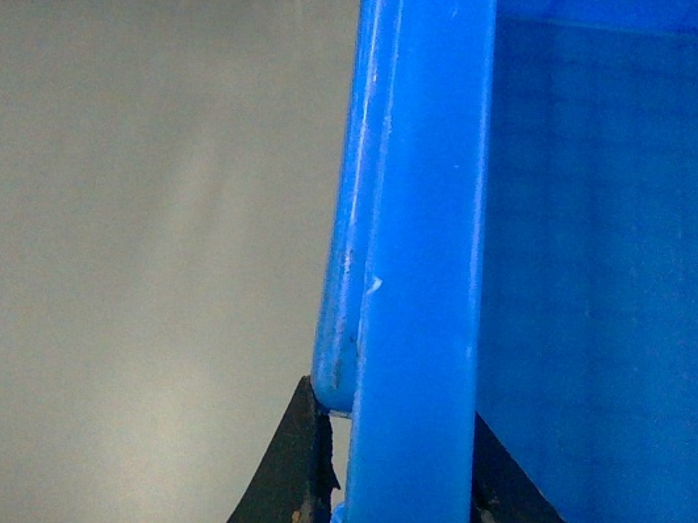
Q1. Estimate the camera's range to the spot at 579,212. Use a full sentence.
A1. The spot at 579,212 is at a depth of 244 mm.

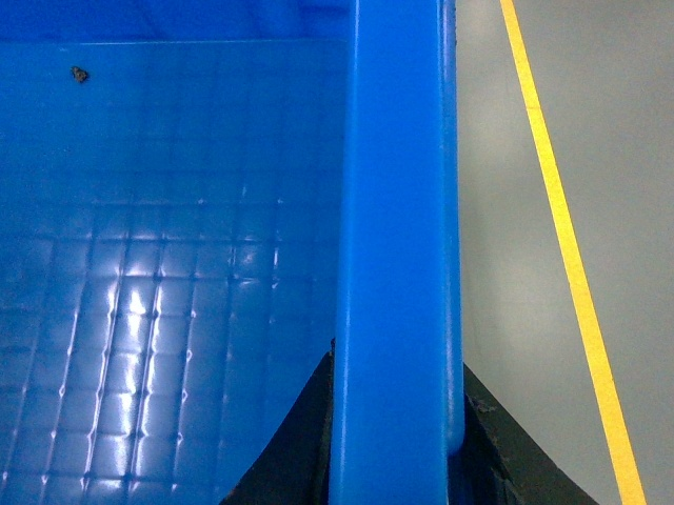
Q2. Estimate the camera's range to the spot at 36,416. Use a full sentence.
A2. The spot at 36,416 is at a depth of 221 mm.

